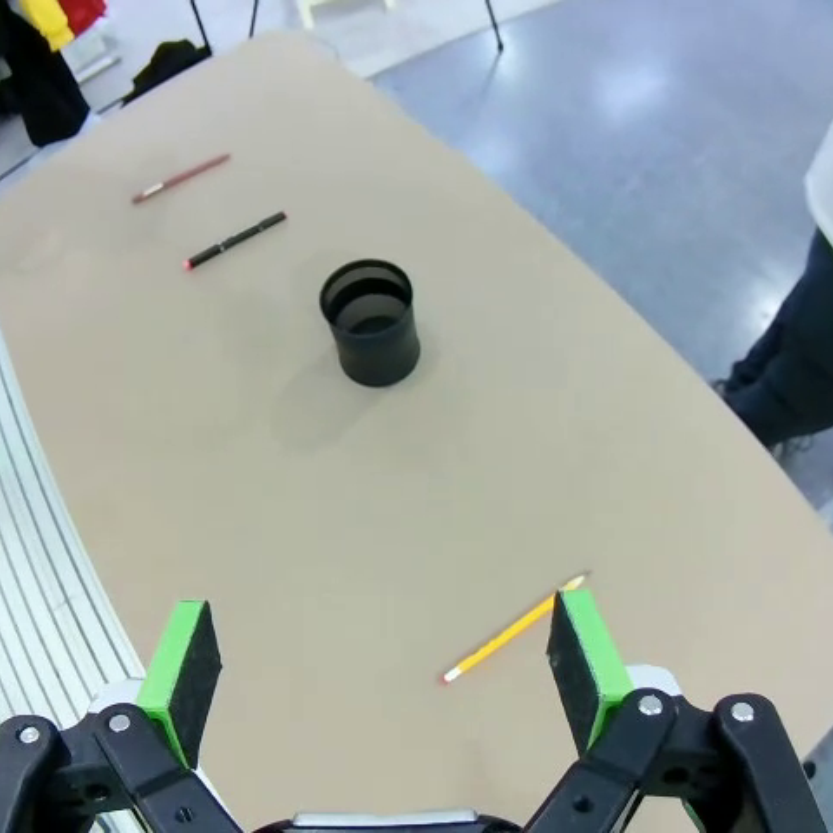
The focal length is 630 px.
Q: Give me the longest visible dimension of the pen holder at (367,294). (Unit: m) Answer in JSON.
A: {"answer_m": 0.120}
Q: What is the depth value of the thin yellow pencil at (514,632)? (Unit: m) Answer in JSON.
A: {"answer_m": 0.507}
